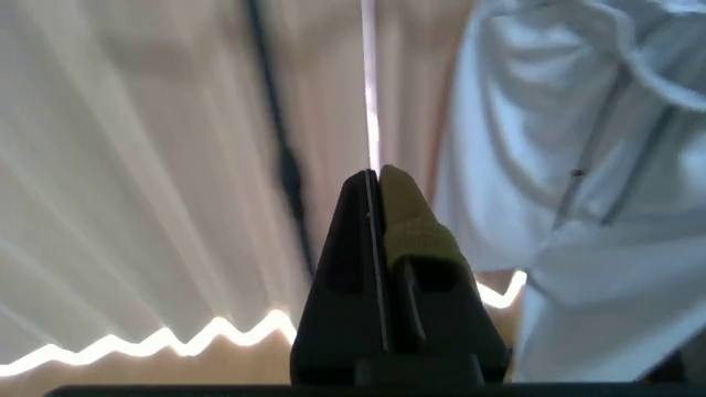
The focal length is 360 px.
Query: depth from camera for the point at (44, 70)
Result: 46.7 cm.
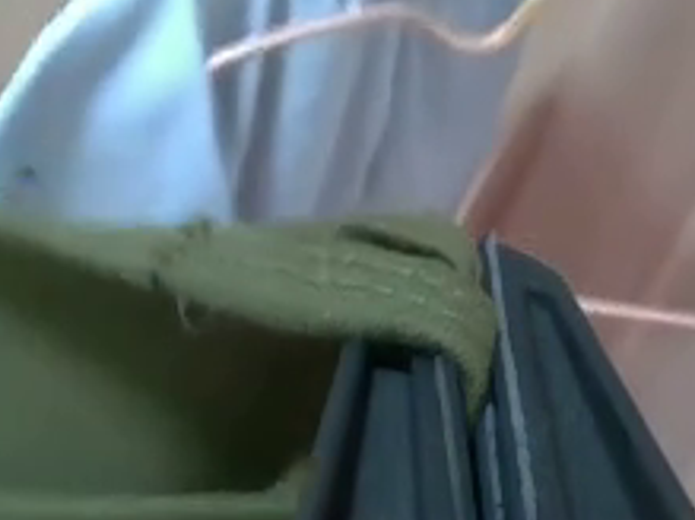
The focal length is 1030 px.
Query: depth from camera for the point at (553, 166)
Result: 57.4 cm.
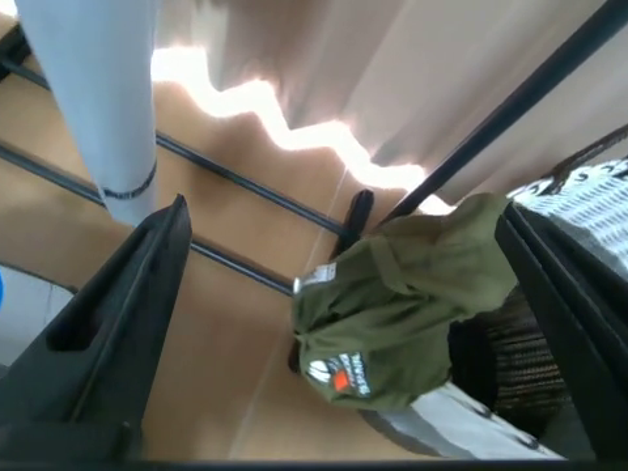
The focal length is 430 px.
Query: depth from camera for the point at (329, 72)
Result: 70.6 cm.
